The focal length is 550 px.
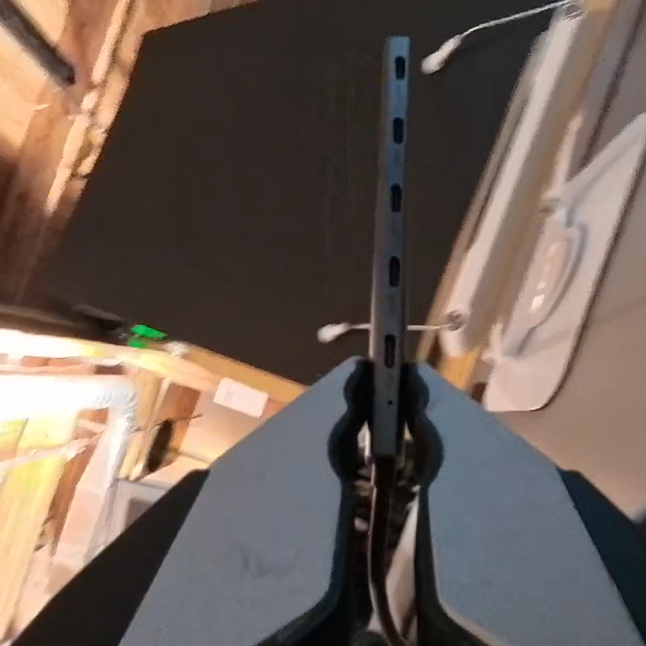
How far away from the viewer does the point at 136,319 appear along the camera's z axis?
0.478 metres

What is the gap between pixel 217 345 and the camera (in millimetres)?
414

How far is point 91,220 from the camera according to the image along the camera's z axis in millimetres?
582

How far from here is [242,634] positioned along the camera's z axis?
2.51 inches

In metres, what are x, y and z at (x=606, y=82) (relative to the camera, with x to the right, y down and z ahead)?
(0.278, -0.225, 0.550)

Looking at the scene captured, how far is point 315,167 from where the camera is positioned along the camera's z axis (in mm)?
421

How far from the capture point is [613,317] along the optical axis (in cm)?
31.9

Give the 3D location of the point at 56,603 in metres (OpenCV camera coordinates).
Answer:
(-0.035, 0.037, 0.071)

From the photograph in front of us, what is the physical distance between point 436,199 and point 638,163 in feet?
0.480

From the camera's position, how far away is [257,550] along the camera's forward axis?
0.252 ft

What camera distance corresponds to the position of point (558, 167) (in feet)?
1.403

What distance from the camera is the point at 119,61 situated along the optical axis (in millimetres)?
5137

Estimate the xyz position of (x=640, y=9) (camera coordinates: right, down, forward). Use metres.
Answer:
(0.296, -0.281, 0.532)
